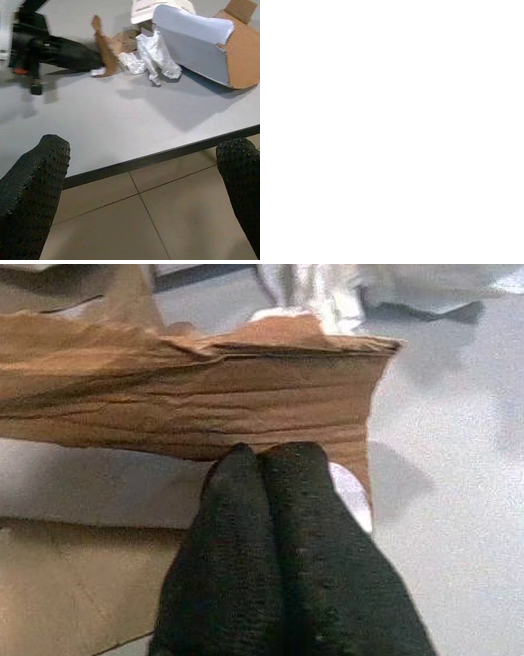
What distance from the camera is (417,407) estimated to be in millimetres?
127

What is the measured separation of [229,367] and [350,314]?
0.049 m

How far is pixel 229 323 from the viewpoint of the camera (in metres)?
0.135

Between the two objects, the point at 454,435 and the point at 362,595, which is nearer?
the point at 362,595

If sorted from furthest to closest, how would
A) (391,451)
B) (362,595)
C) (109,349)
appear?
(391,451)
(109,349)
(362,595)

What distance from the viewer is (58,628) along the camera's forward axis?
0.331 ft

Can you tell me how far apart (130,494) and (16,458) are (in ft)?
0.087

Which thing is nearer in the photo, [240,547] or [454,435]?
[240,547]

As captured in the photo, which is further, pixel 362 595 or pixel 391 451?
pixel 391 451

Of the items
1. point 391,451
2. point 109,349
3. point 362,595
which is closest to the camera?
point 362,595

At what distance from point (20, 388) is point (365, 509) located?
0.080 metres

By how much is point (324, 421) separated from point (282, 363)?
0.059 feet

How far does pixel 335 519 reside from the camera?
0.068m

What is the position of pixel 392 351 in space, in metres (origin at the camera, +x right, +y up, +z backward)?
(0.028, 0.024, -0.105)

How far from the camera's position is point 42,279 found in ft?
0.475

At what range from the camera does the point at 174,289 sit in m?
0.142

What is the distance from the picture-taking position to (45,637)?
0.100m

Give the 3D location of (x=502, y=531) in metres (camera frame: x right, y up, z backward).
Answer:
(0.056, -0.016, -0.116)

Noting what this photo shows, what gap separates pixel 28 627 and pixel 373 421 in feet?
0.315

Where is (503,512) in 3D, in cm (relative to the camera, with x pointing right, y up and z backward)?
(5.7, -1.2, -11.7)

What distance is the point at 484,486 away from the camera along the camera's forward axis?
0.393 feet

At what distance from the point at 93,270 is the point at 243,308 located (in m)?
0.051

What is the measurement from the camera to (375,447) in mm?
124
